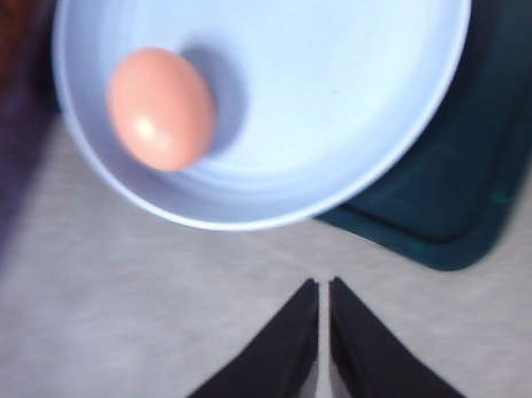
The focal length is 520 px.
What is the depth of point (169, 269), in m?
0.263
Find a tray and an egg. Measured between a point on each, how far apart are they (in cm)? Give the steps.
Tray: pixel (525, 113), depth ≈ 21.9 cm
Egg: pixel (160, 108), depth ≈ 22.8 cm
Gap across the image ≈ 15.6 cm
Depth gap = 22.8 - 21.9 = 0.9 cm
Total distance = sqrt(gap across the image^2 + depth gap^2) = sqrt(15.6^2 + 0.9^2) = 15.6 cm
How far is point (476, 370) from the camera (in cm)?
22.0
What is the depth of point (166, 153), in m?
0.233
